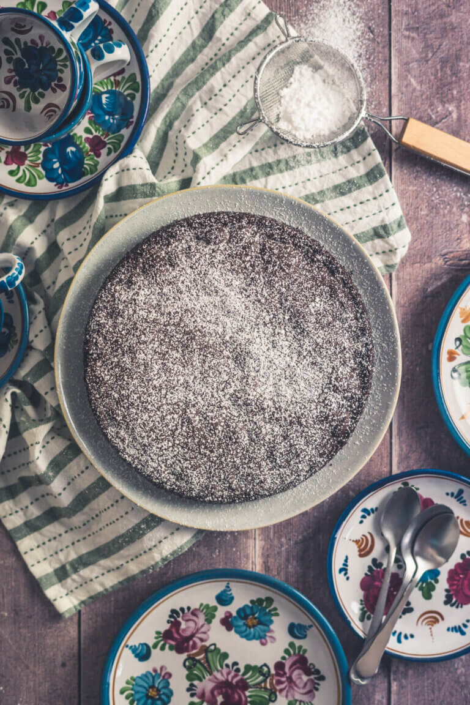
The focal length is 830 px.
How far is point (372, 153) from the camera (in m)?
0.67
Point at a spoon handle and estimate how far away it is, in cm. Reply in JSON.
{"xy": [379, 642], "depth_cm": 66.7}
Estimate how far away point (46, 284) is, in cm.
67.6
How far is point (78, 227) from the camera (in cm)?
66.9
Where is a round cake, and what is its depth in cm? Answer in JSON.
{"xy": [228, 356], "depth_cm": 63.3}
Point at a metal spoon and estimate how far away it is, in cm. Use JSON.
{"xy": [393, 537], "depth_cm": 67.7}
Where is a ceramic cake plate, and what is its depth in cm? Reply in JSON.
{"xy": [145, 485], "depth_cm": 64.9}
